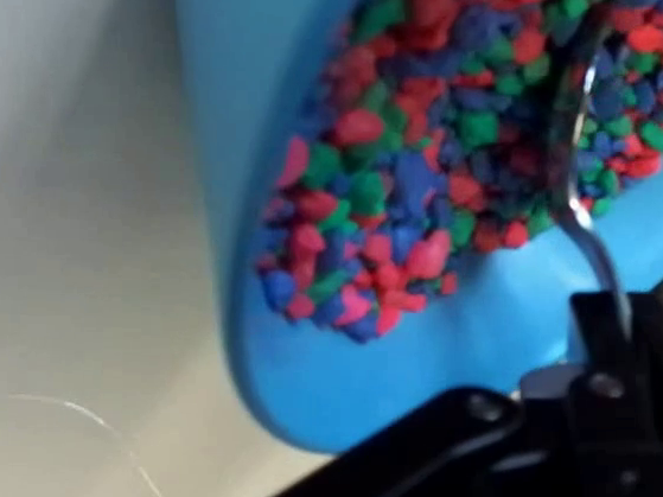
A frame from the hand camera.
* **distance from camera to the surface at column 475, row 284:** 19.6 cm.
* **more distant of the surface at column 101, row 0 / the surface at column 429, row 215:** The surface at column 429, row 215.
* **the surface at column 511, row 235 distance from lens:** 19.0 cm.
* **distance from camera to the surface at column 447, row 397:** 11.9 cm.
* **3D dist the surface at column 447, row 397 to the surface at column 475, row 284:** 8.0 cm.
